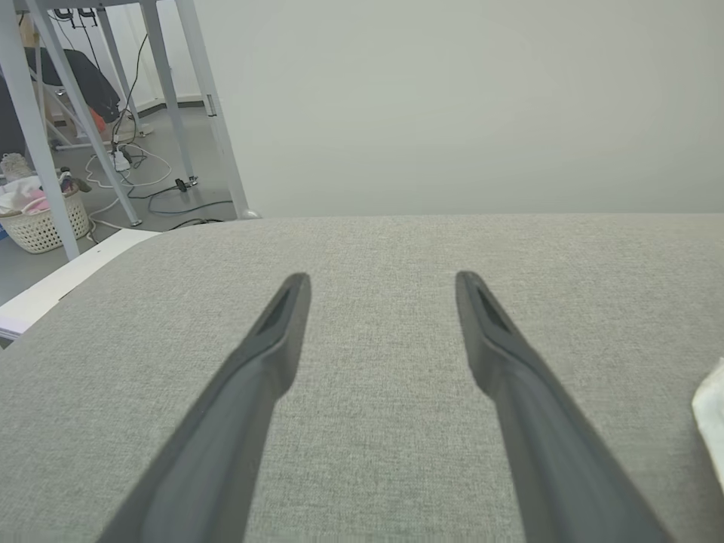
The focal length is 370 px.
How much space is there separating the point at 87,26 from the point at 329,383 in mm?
2730

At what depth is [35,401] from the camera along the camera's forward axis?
0.236m

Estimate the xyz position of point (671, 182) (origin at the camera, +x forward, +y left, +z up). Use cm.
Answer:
(54.1, -47.8, 13.7)

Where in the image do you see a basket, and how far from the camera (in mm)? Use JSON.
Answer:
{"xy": [41, 222], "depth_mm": 1075}

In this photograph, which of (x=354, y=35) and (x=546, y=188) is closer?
(x=354, y=35)

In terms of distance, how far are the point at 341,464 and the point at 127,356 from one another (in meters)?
0.176

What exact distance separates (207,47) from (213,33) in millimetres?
24

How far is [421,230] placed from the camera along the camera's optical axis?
369 millimetres

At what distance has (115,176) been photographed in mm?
1168

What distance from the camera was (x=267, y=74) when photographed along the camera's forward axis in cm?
54.8

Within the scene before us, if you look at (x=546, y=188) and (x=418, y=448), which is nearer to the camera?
(x=418, y=448)

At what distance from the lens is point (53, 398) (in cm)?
23.7

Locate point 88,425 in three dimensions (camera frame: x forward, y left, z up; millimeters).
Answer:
(216, 161, -91)

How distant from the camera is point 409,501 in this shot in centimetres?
16.8

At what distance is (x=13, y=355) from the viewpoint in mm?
286

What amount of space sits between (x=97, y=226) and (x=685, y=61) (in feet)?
5.116

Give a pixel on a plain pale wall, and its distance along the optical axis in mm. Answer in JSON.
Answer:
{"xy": [488, 97], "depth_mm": 516}

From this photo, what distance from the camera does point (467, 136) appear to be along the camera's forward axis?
1.815 feet
